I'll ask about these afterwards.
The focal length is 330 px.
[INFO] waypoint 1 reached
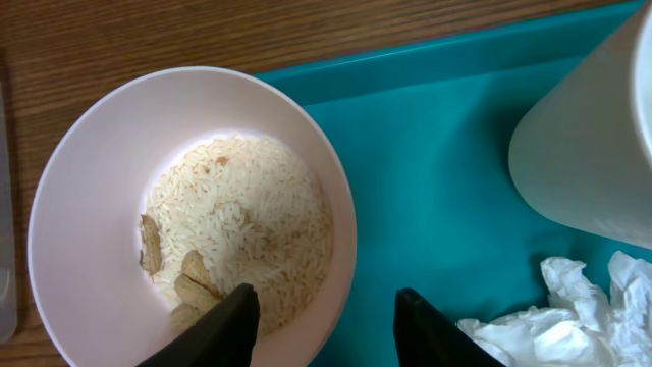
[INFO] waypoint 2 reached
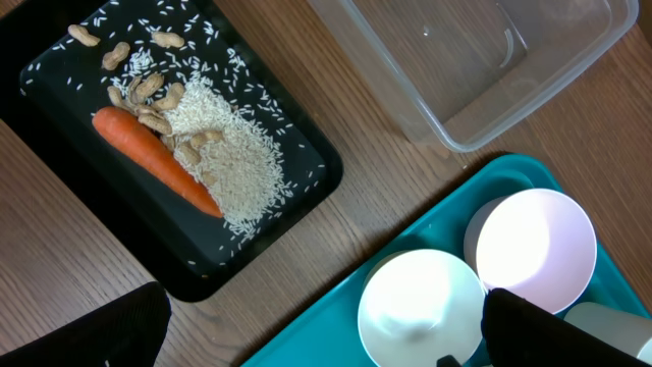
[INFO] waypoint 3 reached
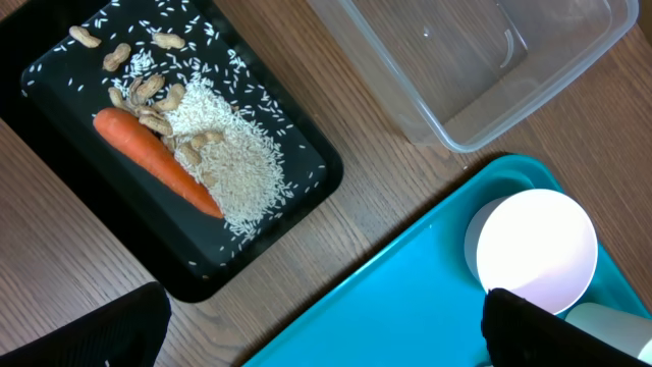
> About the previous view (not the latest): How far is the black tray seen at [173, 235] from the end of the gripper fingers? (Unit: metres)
0.259 metres
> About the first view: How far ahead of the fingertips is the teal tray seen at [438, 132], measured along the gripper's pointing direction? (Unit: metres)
0.076 metres
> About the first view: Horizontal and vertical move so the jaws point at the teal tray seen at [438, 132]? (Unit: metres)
right: 0.052 metres and up: 0.026 metres
